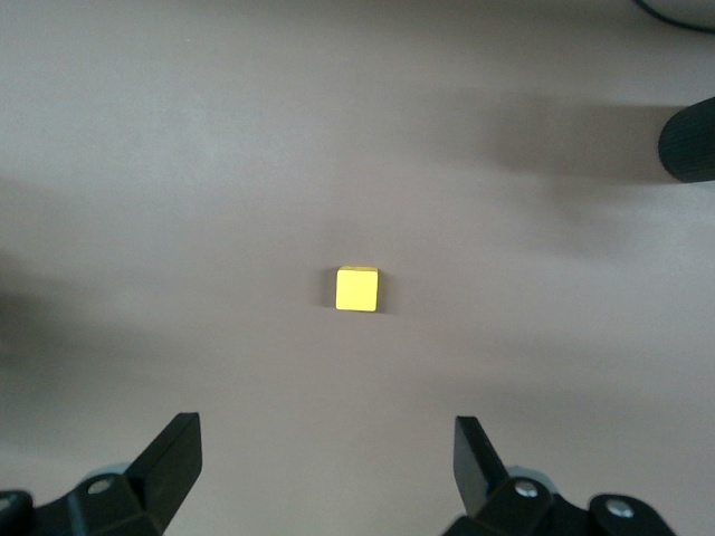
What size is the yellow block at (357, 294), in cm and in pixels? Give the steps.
True size ≈ 5.3 cm
Edges: (357, 267), (357, 309)
Size in the image = 309 − 267 = 42 px
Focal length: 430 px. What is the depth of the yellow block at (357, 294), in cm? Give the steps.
Depth = focal length × true size / size in the image = 430 × 5.3 / 42 = 54.3 cm
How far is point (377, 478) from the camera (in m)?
0.614
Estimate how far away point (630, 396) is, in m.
0.585
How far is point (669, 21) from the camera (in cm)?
52.8
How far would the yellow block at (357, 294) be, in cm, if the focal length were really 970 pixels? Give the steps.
Depth = focal length × true size / size in the image = 970 × 5.3 / 42 = 122.4 cm
